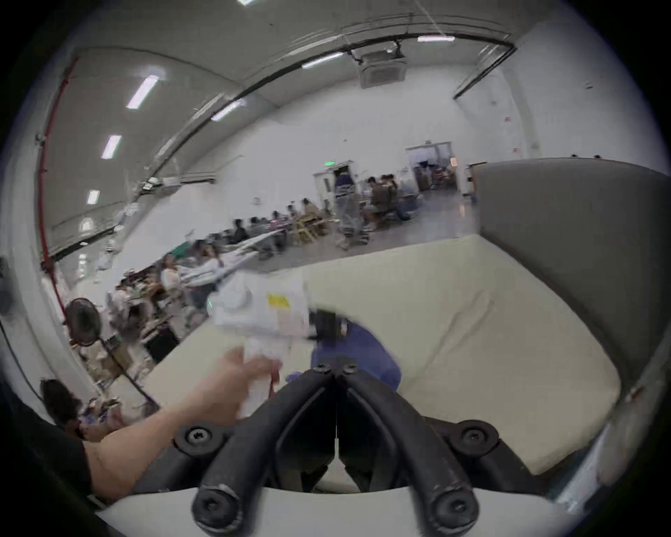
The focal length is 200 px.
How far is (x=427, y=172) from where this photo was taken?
6.37 meters

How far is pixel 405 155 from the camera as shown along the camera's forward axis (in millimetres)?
5973

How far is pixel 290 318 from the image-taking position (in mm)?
242

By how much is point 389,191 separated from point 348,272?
11.548 ft

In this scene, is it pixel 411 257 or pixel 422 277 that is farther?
pixel 411 257

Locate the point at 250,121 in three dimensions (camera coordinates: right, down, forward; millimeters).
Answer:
(-3482, -6041, 6190)

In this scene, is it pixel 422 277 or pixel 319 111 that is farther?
pixel 319 111

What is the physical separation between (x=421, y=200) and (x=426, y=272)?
18.937ft

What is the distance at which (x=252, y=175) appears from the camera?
7332 millimetres

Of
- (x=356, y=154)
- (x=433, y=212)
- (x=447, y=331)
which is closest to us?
(x=447, y=331)

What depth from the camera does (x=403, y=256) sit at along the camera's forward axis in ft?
4.22

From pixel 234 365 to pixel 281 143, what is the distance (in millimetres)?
8365

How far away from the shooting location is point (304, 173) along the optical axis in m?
6.95

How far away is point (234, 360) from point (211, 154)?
1064.9cm

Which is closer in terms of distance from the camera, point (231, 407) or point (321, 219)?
point (231, 407)

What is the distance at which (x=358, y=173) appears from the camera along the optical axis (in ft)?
21.62

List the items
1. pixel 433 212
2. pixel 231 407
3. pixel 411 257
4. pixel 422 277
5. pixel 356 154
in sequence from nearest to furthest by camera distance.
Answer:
pixel 231 407 < pixel 422 277 < pixel 411 257 < pixel 433 212 < pixel 356 154

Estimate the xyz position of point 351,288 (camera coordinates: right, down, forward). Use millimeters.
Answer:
(86, 110, 1090)

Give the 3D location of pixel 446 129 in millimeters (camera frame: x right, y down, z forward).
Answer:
(3952, -4923, 5193)

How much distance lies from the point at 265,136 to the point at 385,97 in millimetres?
4887

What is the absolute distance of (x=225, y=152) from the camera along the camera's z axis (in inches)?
279.30

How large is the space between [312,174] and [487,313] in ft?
24.54

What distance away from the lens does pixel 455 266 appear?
0.94m
